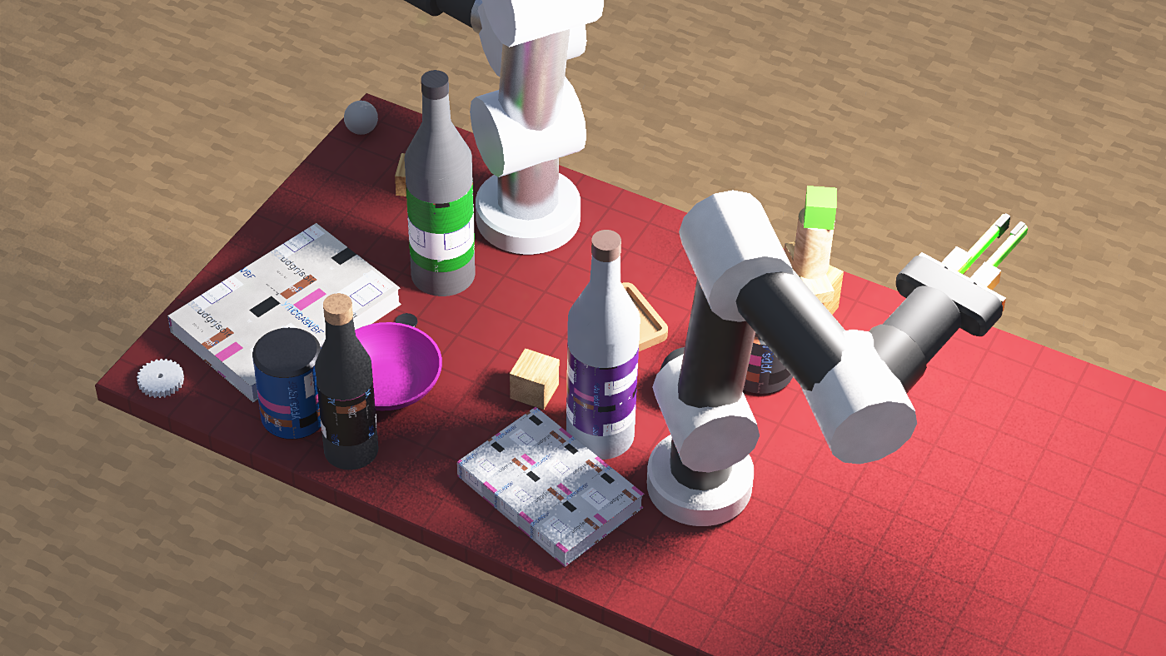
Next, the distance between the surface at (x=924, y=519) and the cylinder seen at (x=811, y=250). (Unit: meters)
0.33 m
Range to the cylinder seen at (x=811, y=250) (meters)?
2.49 m
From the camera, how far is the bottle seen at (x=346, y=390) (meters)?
2.32 m
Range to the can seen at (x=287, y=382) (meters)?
2.37 m
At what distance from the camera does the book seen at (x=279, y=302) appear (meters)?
2.55 m
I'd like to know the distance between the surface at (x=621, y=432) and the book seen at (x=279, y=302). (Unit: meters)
0.44 m
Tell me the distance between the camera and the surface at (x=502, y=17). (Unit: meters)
2.38 m
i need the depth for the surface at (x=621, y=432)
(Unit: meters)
2.41 m
